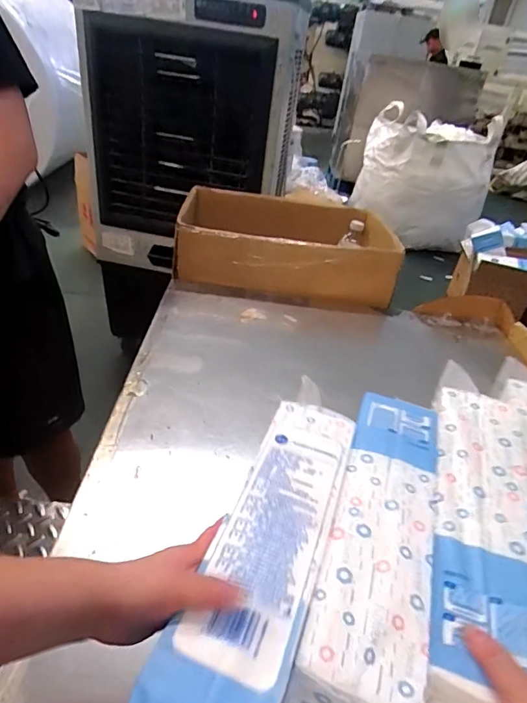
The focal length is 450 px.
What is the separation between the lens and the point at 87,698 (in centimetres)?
44.5

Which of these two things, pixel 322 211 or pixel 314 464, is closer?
pixel 314 464

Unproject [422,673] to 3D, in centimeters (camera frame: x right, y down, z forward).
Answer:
(10.4, 21.0, 29.1)

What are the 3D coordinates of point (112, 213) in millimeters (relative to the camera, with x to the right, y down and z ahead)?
(-526, -481, 1556)

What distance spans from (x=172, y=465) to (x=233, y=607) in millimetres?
298

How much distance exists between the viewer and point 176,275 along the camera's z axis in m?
0.978

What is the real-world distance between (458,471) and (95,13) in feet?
5.043

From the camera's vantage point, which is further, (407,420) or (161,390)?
(161,390)

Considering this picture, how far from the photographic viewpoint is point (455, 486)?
41.8cm

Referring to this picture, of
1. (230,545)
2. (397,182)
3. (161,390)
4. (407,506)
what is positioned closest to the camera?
(230,545)

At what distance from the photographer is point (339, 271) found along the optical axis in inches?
38.31

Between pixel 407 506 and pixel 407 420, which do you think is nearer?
pixel 407 506

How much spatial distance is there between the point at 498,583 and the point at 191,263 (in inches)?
31.89

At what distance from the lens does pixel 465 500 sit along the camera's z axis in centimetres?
40.7

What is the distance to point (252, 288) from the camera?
1003 mm

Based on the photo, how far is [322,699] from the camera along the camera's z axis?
0.291 metres

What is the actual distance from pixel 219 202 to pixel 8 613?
106.5cm

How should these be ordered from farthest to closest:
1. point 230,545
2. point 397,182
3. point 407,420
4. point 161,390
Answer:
1. point 397,182
2. point 161,390
3. point 407,420
4. point 230,545

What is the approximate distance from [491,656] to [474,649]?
11 mm

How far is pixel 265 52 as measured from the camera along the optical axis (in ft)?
3.850

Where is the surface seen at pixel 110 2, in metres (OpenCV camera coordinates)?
(-0.428, -0.971, 1.244)

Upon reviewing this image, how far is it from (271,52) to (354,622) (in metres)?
1.283

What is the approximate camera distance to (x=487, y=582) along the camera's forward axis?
348 millimetres
